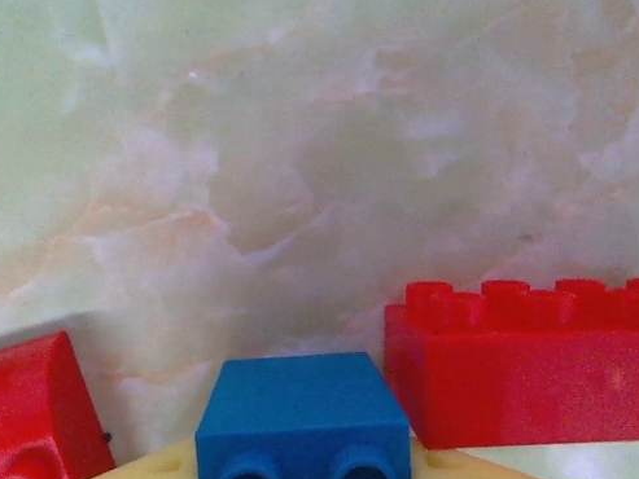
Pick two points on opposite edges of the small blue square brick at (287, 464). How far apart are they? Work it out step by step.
Actual size: about 3.0 cm
Opposite edges: (198, 464), (408, 464)
Size in pixels = 408 - 198 = 210 px
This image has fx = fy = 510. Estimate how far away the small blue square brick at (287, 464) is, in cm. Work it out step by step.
Depth = focal length * actual size / size in pixels = 510 * 3.0 / 210 = 7.3 cm
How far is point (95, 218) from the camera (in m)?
0.106
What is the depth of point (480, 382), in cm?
8.2
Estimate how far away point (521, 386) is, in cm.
8.2
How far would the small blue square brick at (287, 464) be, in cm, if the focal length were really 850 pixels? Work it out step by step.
Depth = focal length * actual size / size in pixels = 850 * 3.0 / 210 = 12.1 cm
